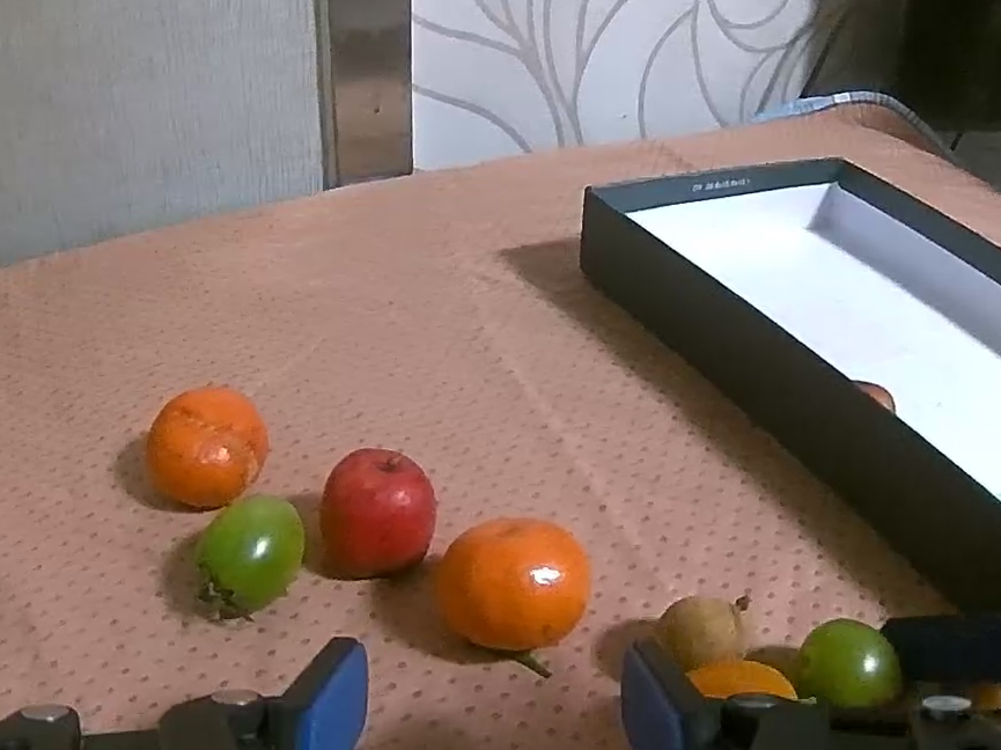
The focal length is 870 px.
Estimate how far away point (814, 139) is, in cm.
60.4
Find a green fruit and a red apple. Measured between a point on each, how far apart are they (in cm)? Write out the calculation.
Green fruit: at (847, 663), depth ≈ 19.8 cm
Red apple: at (378, 507), depth ≈ 23.2 cm
Difference in the image plane ≈ 12.5 cm
Depth difference = 23.2 - 19.8 = 3.4 cm
Straight-line distance = √(difference in the image plane² + depth difference²) = √(12.5² + 3.4²) = 13.0 cm
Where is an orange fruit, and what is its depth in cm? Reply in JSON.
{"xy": [205, 449], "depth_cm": 25.1}
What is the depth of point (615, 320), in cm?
36.4
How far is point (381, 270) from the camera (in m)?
0.393
